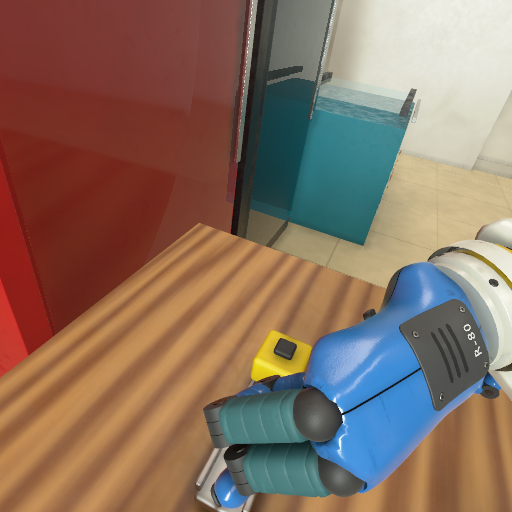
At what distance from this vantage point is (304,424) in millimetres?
116

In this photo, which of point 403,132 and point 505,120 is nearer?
point 403,132

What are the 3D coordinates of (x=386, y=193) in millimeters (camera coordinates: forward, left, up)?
(2969, -1106, 530)

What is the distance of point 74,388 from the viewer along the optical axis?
364 mm

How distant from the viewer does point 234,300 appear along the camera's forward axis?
1.655 ft

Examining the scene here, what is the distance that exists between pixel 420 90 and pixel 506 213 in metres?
1.581

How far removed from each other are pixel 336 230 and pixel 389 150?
1.881 ft

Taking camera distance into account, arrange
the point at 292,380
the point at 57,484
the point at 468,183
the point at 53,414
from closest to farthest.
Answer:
1. the point at 292,380
2. the point at 57,484
3. the point at 53,414
4. the point at 468,183

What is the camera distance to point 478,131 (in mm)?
3617

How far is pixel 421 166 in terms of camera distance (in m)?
3.707

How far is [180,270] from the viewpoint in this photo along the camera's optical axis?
54.4 centimetres

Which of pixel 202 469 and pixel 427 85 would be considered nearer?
pixel 202 469

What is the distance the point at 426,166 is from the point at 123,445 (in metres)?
4.078

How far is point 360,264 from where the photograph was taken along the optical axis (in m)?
2.035

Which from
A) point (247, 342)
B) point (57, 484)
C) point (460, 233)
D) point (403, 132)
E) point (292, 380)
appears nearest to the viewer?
point (292, 380)

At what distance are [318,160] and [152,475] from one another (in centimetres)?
195.8

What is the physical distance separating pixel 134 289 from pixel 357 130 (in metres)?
1.728

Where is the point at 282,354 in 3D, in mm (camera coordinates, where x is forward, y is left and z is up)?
(346, -26, -97)

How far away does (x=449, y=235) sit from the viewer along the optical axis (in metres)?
2.485

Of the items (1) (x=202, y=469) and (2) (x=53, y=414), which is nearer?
(1) (x=202, y=469)

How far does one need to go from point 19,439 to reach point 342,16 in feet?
14.294

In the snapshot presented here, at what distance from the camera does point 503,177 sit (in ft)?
12.371

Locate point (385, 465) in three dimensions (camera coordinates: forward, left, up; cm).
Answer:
(11.7, -4.3, -7.0)
